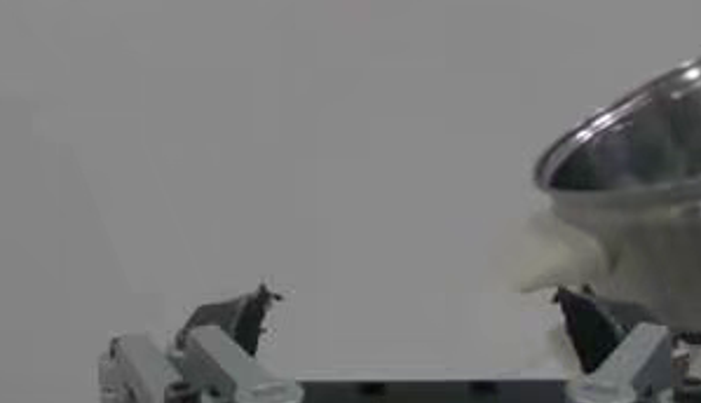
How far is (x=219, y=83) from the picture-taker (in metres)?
0.640

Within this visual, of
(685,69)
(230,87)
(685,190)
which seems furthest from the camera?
(230,87)

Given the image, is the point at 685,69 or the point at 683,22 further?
the point at 683,22

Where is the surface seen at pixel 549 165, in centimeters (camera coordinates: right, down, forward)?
(11.6, -2.2, 44.5)

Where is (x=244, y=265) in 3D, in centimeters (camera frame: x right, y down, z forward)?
(-9.0, 5.4, 67.1)

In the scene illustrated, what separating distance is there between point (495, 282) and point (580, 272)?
1.086 ft

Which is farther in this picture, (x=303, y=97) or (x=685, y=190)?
(x=303, y=97)

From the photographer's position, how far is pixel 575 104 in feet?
2.226

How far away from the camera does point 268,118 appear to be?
65.0 centimetres

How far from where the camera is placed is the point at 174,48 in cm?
63.0

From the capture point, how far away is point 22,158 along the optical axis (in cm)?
63.3

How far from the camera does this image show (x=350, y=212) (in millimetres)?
673

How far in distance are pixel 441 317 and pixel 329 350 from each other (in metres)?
0.104

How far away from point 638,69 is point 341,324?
1.148 ft

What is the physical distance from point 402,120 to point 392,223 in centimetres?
9.0

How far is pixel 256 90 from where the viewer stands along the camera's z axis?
25.37 inches

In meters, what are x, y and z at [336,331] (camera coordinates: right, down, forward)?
(-0.012, 0.112, 0.691)

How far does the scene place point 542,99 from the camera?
26.54 inches

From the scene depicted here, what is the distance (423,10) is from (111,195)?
0.999 ft

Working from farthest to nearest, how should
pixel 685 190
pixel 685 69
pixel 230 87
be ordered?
pixel 230 87 > pixel 685 69 > pixel 685 190

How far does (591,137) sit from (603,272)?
0.467 feet

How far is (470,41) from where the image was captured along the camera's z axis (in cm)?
65.8
